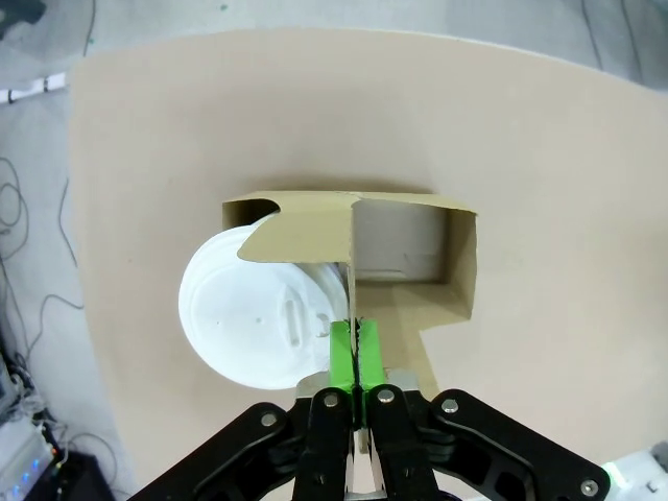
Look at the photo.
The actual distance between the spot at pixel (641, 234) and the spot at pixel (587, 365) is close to 19.1 centimeters.
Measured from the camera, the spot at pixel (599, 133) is 34.9 centimeters away.
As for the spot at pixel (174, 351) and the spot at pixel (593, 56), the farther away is the spot at pixel (593, 56).
